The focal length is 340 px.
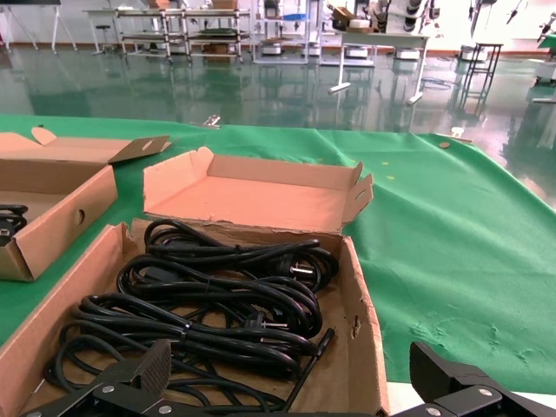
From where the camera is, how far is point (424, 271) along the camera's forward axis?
35.8cm

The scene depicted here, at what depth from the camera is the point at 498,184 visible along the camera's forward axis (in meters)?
0.518

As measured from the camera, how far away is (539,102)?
10.815ft

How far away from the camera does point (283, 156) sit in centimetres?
60.4

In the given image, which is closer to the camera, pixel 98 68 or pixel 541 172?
pixel 541 172

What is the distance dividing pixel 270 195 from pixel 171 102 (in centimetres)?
328.6

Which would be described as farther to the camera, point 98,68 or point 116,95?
point 98,68

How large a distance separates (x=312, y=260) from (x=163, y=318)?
0.141m

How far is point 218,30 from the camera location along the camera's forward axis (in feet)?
14.801

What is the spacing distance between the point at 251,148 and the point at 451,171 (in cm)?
34.7

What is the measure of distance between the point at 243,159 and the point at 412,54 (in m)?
4.495

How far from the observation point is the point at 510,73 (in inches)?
158.73

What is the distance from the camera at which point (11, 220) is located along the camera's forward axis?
398 mm

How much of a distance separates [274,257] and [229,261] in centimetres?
4.3

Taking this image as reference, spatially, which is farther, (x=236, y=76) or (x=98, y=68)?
(x=98, y=68)

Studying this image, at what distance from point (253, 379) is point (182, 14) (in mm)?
5121

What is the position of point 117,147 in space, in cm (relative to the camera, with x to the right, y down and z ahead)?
(-30.6, -11.9, 63.9)

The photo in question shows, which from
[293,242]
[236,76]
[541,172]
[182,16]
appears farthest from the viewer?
[182,16]

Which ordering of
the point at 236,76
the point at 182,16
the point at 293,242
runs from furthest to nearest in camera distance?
the point at 182,16 → the point at 236,76 → the point at 293,242

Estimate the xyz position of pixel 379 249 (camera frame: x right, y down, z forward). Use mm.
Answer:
(114, 45, 389)

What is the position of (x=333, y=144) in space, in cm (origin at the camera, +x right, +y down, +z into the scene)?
(10.2, -12.5, 65.1)

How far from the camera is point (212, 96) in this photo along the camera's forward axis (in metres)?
3.511

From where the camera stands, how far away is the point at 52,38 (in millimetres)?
5196
